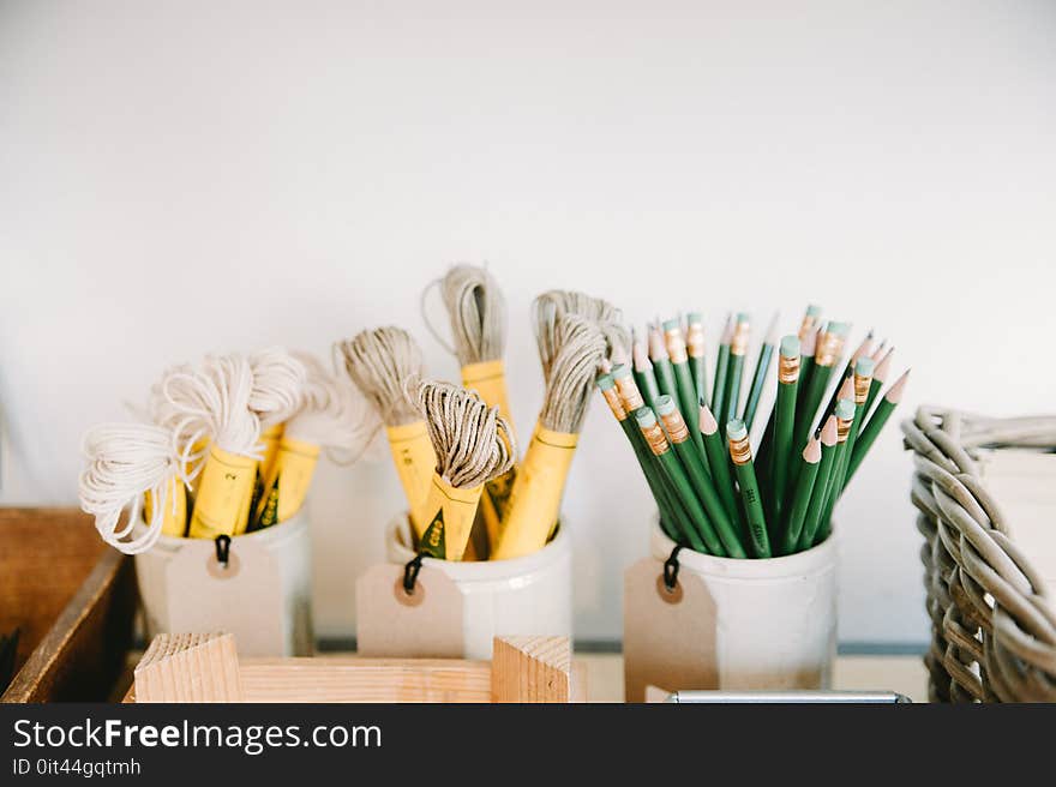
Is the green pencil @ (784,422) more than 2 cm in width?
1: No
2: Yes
1: No

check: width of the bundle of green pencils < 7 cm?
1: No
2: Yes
1: No

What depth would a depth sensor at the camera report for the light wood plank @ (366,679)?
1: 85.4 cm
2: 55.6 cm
2: 55.6 cm

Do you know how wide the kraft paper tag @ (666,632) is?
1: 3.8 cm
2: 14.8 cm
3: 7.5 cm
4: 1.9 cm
1: 3.8 cm

